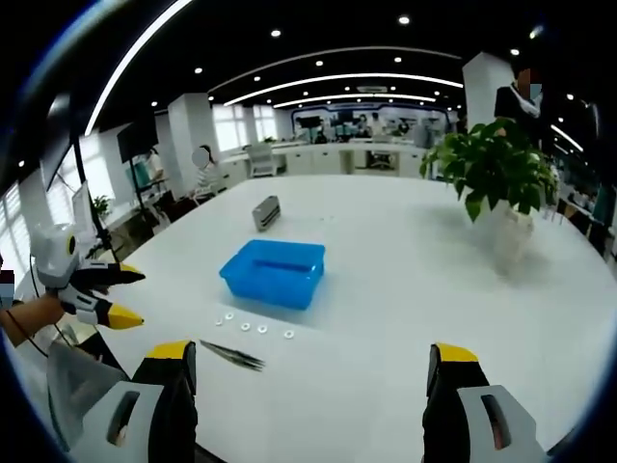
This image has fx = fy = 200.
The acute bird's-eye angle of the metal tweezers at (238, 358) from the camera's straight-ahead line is 71°.
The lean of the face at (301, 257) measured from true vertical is 10°.
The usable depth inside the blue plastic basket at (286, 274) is 5.1 centimeters.
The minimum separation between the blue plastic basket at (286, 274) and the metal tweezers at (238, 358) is 9.7 centimeters.
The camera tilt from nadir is 62°.
